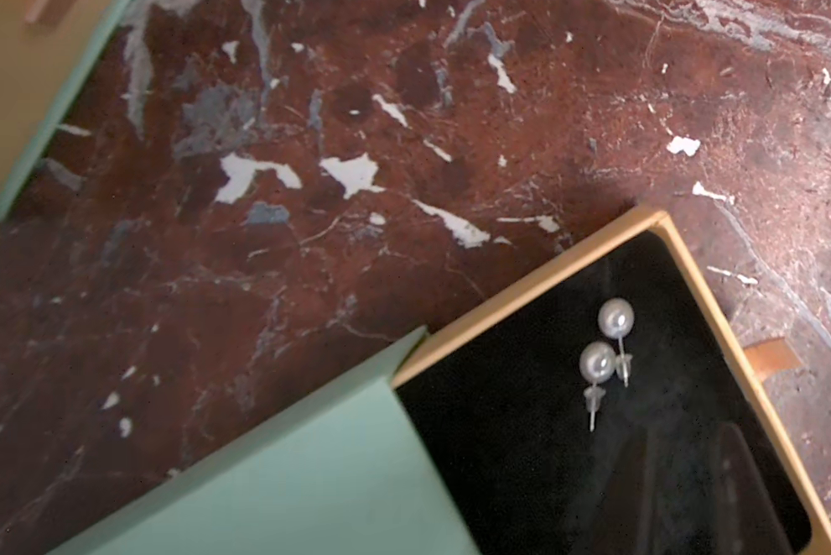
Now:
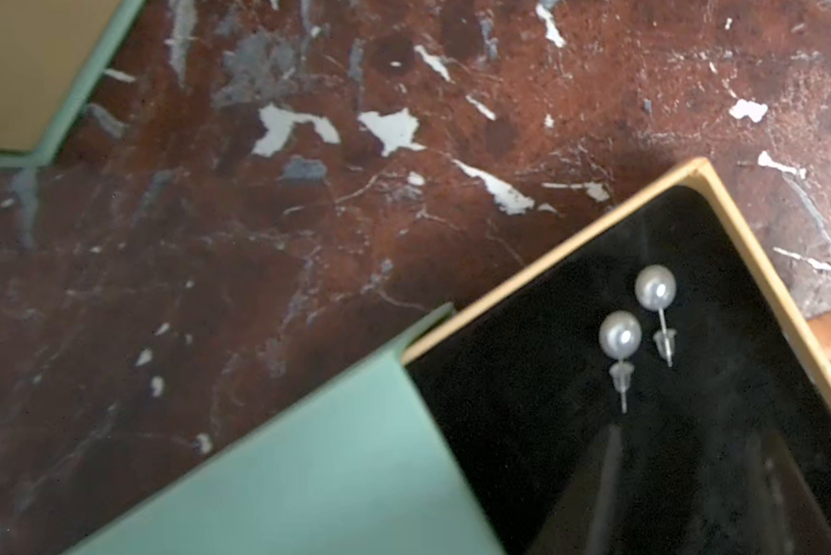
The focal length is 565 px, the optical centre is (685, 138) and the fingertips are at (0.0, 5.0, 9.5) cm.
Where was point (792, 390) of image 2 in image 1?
[730, 407]
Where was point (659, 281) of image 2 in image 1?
[619, 313]
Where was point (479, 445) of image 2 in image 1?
[455, 457]
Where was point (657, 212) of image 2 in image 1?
[620, 253]
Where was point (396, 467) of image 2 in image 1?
[381, 477]
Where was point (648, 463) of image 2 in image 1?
[606, 471]
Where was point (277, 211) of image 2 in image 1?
[242, 254]
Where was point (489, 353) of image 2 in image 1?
[463, 377]
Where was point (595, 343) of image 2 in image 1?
[571, 369]
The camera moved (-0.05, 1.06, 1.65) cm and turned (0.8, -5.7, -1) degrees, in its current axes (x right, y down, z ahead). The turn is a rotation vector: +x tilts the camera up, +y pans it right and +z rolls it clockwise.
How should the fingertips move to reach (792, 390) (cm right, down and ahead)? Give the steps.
In image 1: (730, 407)
Lens distortion: small, but non-square pixels can throw off triangulation
Depth ~ 11.1 cm
Right of the camera ~ 2.1 cm
Down from the camera ~ 4.6 cm
Offset = (right, down, depth) - fingertips = (2.1, 4.6, 11.1) - (0.0, 5.0, 9.5) = (2.1, -0.4, 1.6) cm
Would closing now pinch that exact spot? no
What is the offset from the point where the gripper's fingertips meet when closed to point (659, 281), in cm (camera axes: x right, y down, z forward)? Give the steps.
In image 1: (619, 313)
Lens distortion: small, but non-square pixels can throw off triangulation
Depth ~ 10.8 cm
Right of the camera = (x - centre x) * depth / focal length = (659 - 685) * 10.8 / 565 = -0.5 cm
Down from the camera = (y - centre y) * depth / focal length = (281 - 138) * 10.8 / 565 = 2.7 cm
Offset = (right, down, depth) - fingertips = (-0.5, 2.7, 10.8) - (0.0, 5.0, 9.5) = (-0.5, -2.3, 1.3) cm
Would closing now pinch that exact spot? no
